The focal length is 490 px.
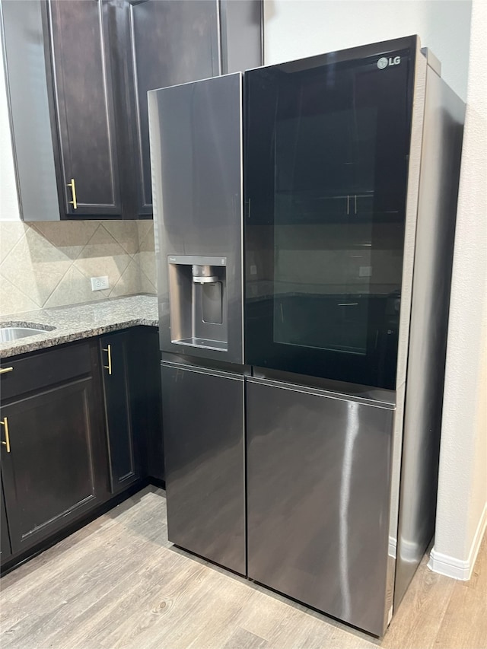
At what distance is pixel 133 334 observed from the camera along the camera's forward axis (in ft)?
7.53

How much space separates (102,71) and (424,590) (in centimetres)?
263

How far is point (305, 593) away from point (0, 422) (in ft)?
4.18

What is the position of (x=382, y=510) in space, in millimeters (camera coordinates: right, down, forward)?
(431, 579, 1523)

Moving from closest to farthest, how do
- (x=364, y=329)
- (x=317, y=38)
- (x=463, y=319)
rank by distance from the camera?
(x=364, y=329)
(x=463, y=319)
(x=317, y=38)

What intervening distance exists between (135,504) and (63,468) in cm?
51

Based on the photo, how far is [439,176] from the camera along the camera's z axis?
1572mm

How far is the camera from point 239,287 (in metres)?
1.67

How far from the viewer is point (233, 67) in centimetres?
213

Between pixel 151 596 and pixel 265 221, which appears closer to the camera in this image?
pixel 265 221

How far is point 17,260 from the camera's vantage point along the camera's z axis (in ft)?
7.93

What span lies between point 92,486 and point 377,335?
151cm

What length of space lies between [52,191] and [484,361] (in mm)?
1970

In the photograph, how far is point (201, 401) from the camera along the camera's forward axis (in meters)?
1.88

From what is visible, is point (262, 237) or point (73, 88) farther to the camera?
point (73, 88)

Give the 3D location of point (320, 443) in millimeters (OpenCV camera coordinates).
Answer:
(253, 391, 1606)

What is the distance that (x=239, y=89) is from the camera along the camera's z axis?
155cm

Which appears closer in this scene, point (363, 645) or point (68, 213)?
point (363, 645)

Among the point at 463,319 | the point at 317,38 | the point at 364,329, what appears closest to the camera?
the point at 364,329

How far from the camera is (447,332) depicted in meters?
1.86

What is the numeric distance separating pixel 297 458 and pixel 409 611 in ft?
2.33

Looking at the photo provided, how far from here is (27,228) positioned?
2438mm

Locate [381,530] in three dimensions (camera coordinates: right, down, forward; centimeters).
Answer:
(43, 65, 154)
